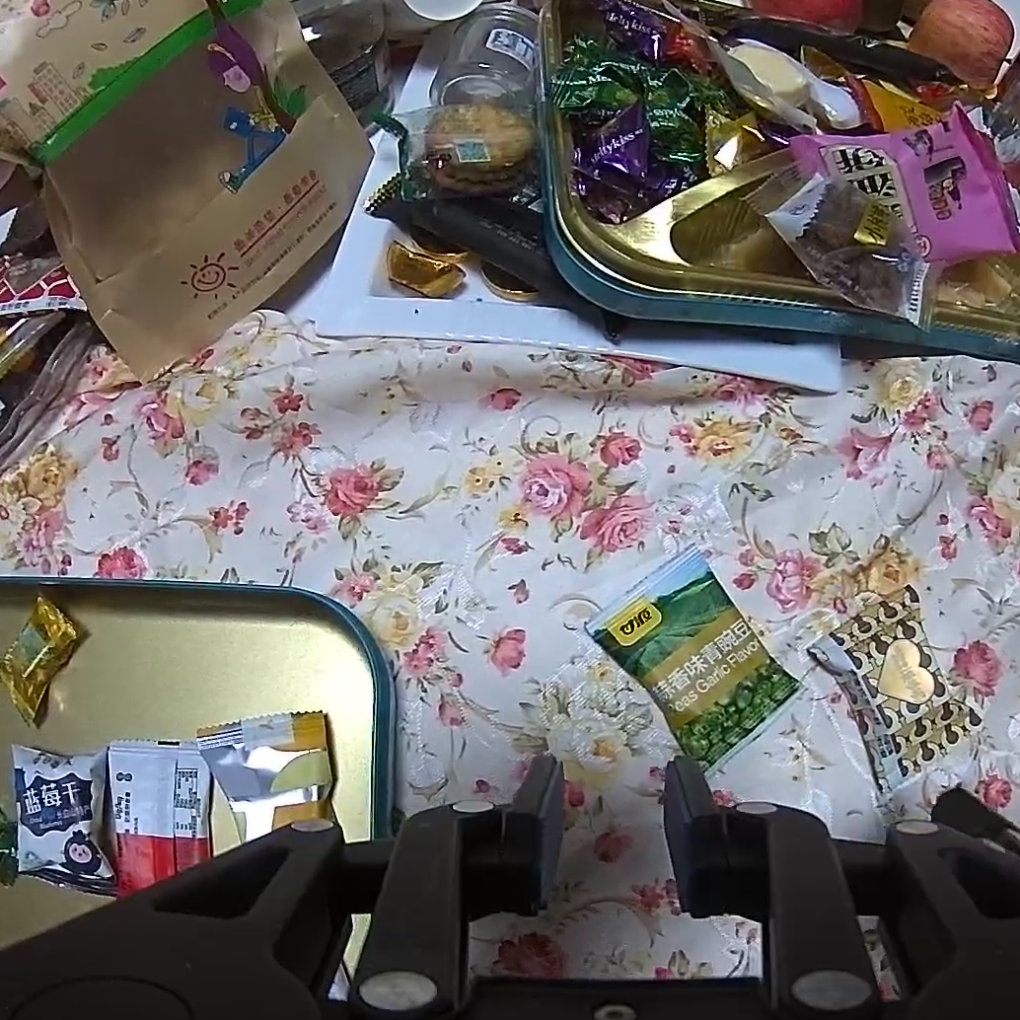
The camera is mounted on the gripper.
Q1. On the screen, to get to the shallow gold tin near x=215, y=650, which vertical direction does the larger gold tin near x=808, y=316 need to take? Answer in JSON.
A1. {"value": "down"}

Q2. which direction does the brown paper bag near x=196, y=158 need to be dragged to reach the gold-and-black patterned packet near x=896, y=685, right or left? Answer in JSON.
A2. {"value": "right"}

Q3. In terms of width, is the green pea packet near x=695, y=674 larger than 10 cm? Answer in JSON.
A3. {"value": false}

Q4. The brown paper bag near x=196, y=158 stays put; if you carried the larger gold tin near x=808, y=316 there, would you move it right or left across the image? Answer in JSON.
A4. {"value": "left"}

